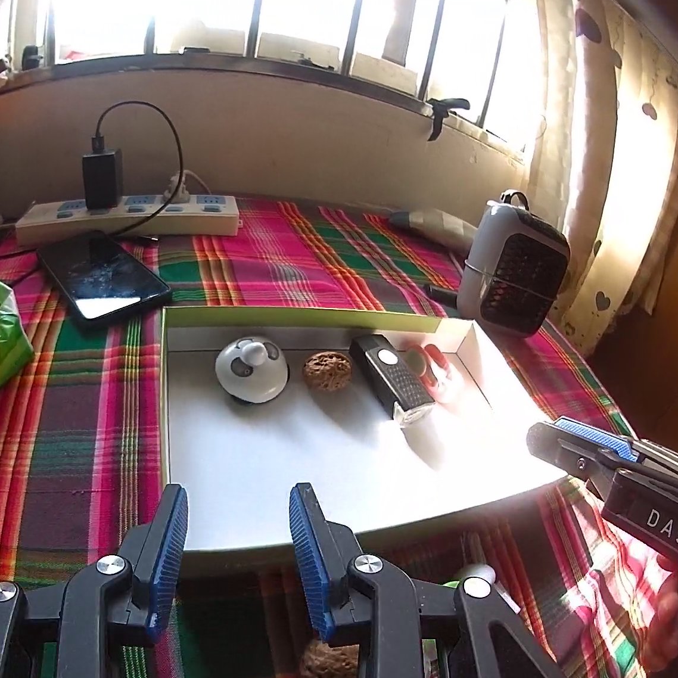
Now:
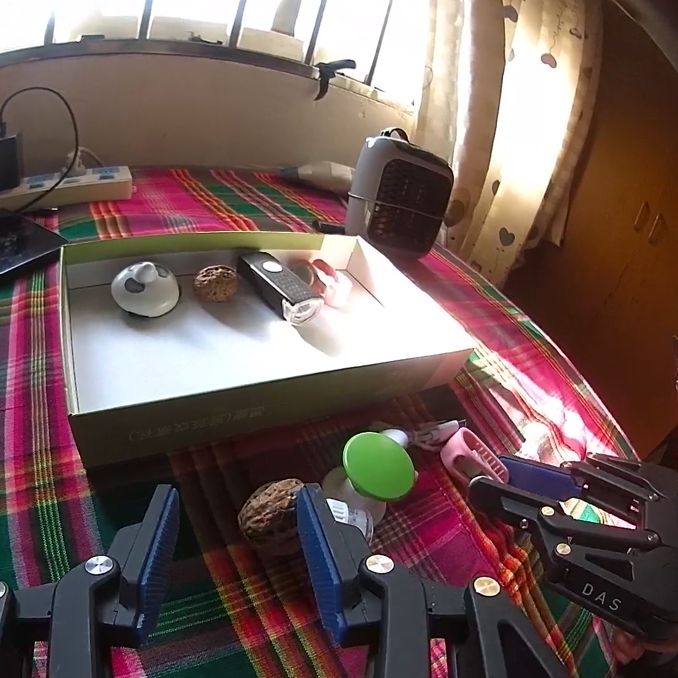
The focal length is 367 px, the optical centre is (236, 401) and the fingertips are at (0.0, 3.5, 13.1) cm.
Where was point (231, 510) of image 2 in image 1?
[310, 636]
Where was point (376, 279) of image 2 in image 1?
[486, 372]
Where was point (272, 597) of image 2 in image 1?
out of view
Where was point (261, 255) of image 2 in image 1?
[376, 339]
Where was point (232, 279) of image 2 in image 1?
[346, 371]
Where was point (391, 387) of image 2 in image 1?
[482, 513]
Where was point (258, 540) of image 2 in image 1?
out of view
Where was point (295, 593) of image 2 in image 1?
out of view
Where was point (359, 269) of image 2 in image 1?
[470, 357]
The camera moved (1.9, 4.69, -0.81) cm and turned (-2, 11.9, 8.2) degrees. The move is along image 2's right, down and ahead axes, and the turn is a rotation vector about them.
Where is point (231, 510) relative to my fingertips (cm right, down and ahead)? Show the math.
Match in image 1: (310, 636)
Lens distortion: too large to triangulate
Estimated depth ≈ 14.8 cm
Right of the camera = (x − centre x) × depth ÷ focal length = (231 − 236) × 14.8 ÷ 367 = -0.2 cm
Down from the camera = (y − centre y) × depth ÷ focal length = (510 − 401) × 14.8 ÷ 367 = 4.4 cm
From the fingertips = (right, down, depth) − fingertips = (-0.2, 4.4, 14.8) − (0.0, 3.5, 13.1) = (-0.2, 0.9, 1.7) cm
Between the fingers? maybe
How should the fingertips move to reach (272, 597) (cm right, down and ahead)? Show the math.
Match in image 1: out of view, so can't triangulate
Estimated depth ≈ 12.6 cm
Right of the camera ≈ 1.4 cm
Down from the camera ≈ 7.5 cm
From the fingertips = (right, down, depth) − fingertips = (1.4, 7.5, 12.6) − (0.0, 3.5, 13.1) = (1.4, 4.0, -0.5) cm
Between the fingers? no
